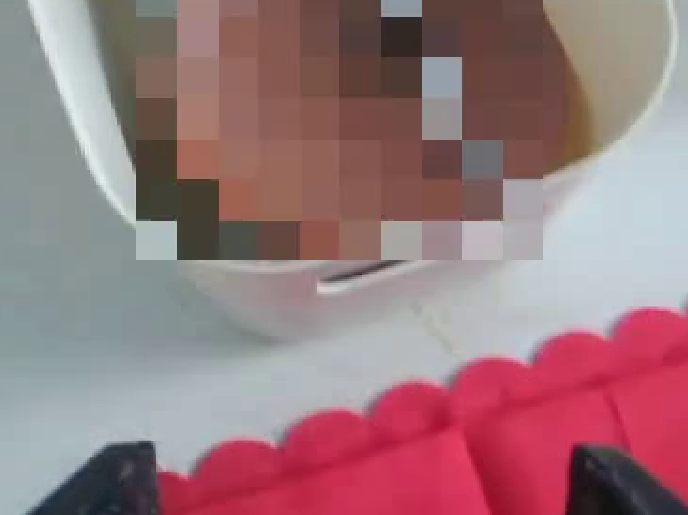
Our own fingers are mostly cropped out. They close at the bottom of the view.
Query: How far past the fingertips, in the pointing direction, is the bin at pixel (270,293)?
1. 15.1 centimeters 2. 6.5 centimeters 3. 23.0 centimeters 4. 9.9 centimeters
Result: 1. 15.1 centimeters
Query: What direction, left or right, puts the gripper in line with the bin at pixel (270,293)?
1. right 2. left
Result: 2. left
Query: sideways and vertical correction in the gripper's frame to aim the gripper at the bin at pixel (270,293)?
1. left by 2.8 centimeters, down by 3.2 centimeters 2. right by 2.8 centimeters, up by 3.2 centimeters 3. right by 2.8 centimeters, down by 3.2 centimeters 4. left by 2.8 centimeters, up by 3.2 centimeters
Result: 1. left by 2.8 centimeters, down by 3.2 centimeters
